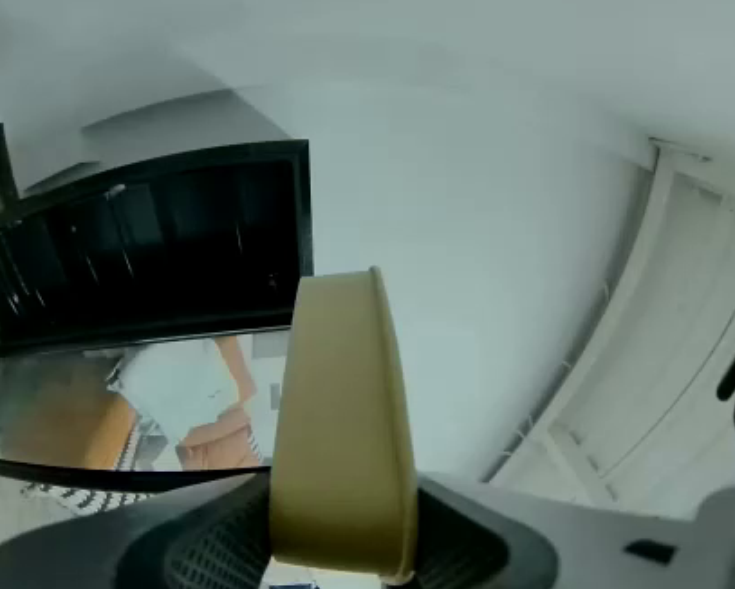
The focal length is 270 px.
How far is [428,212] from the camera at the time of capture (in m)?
1.05

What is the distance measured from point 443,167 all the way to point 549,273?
0.84 metres

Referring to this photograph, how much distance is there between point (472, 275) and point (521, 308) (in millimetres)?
427

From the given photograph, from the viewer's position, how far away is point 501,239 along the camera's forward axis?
3.881 feet

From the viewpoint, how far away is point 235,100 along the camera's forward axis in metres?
0.69

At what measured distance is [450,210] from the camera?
3.508ft

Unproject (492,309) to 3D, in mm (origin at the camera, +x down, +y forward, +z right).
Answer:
(68, 1373, 645)

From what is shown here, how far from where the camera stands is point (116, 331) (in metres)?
0.50

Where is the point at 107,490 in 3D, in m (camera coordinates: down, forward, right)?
(0.327, 0.268, -0.446)

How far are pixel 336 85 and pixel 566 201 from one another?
1.10m

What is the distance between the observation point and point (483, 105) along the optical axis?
88.6 centimetres

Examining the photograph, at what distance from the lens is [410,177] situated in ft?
3.20

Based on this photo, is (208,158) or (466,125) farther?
(466,125)

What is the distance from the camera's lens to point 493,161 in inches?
39.52

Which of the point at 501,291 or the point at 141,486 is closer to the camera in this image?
the point at 141,486

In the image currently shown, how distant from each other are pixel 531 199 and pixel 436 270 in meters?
0.53

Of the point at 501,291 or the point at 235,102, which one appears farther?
the point at 501,291

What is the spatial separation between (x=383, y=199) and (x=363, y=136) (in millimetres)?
229

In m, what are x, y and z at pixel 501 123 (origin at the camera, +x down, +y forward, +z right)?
(-0.649, 0.933, 0.508)

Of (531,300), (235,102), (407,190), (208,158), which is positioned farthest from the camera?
(531,300)

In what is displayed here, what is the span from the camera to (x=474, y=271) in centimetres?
123.7

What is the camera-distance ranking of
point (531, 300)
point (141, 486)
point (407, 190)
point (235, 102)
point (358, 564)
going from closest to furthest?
point (358, 564) < point (141, 486) < point (235, 102) < point (407, 190) < point (531, 300)

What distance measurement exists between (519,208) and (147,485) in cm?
149.2
